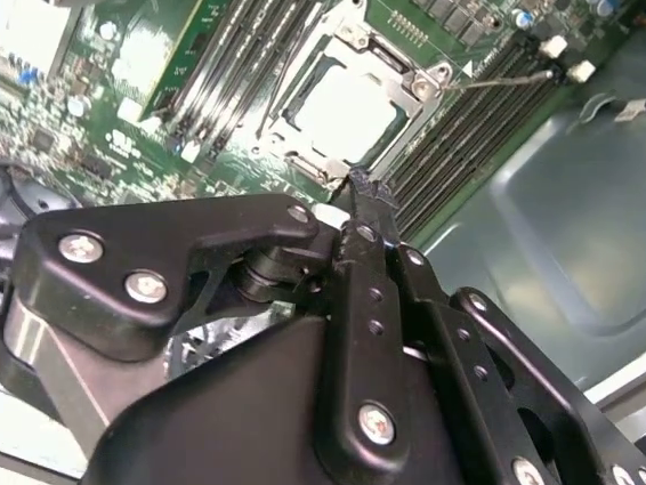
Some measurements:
1. how far away is the point at column 556, row 451 from the camera in this shot
(in mm)
91 mm.
2. Depth comparison between the point at column 54, row 58 and the point at column 400, row 271: which is farther?
The point at column 54, row 58, by depth.
3. Check which of the point at column 311, row 414 and the point at column 543, row 204 is farther from the camera.
the point at column 543, row 204
4. the depth at the point at column 468, row 443 (mm)?
That's 71 mm.
5. How far off is the point at column 543, row 35 from whoever took this picture (mm)?
Approximately 202 mm.
6. How far are the point at column 311, row 414 and the point at column 543, row 204 from each other (mm)?
190 mm
7. how far between the point at column 543, row 35 and the point at column 54, row 58
(in mm)
roughly 238 mm
